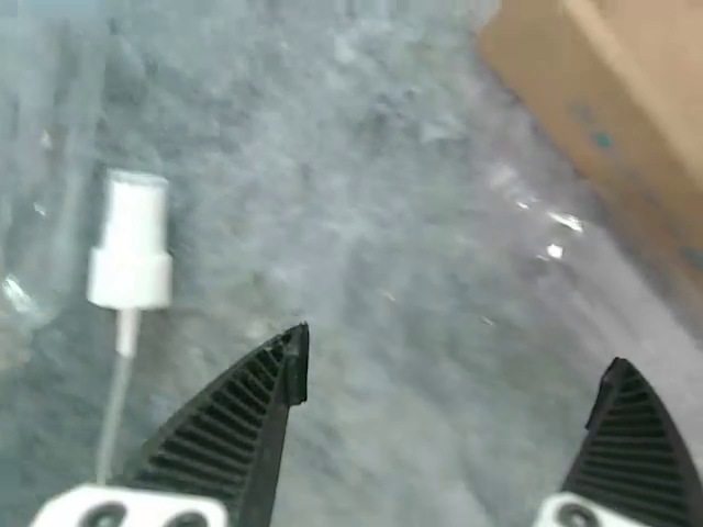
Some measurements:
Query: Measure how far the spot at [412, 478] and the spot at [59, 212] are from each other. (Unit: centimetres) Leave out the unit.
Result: 15
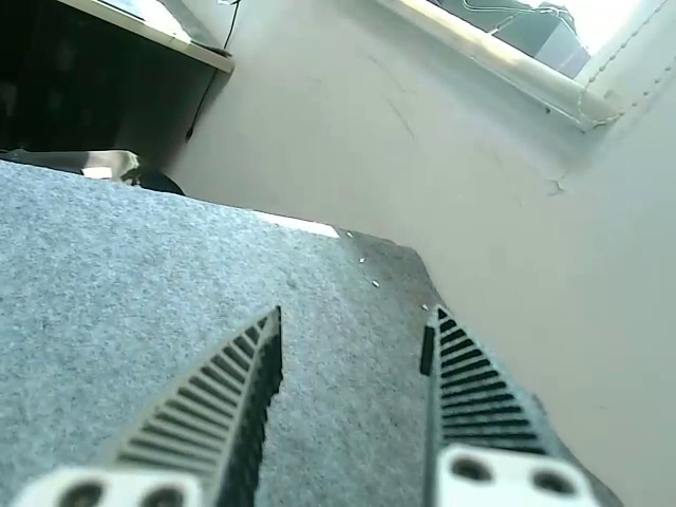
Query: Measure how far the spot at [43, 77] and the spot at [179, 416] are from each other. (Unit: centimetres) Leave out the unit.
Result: 106
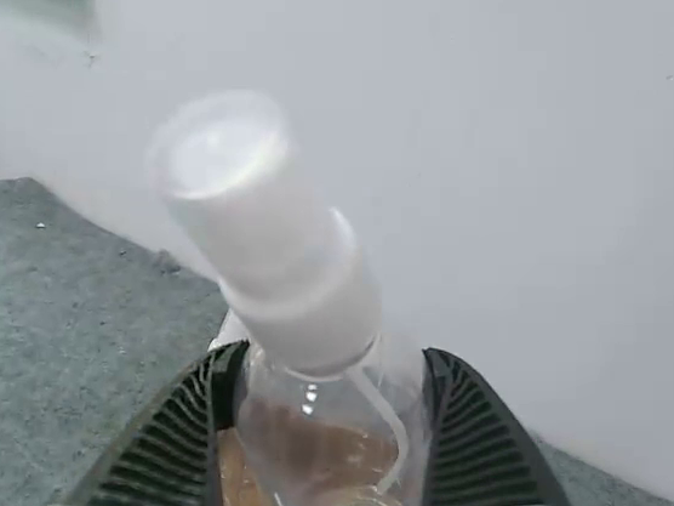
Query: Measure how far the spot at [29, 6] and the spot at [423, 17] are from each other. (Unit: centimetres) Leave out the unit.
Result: 45
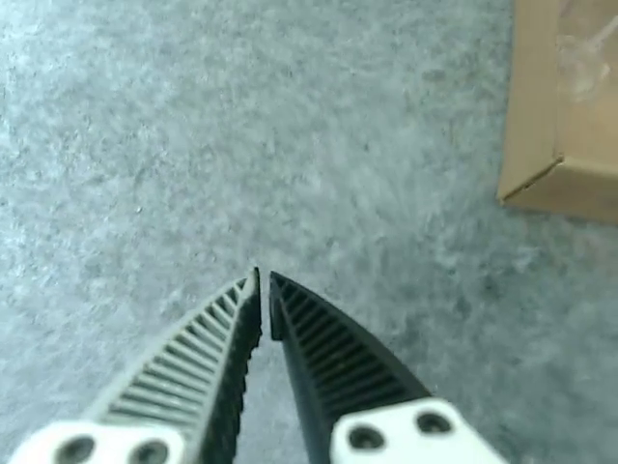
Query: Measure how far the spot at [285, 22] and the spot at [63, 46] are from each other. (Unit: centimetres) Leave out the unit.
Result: 13
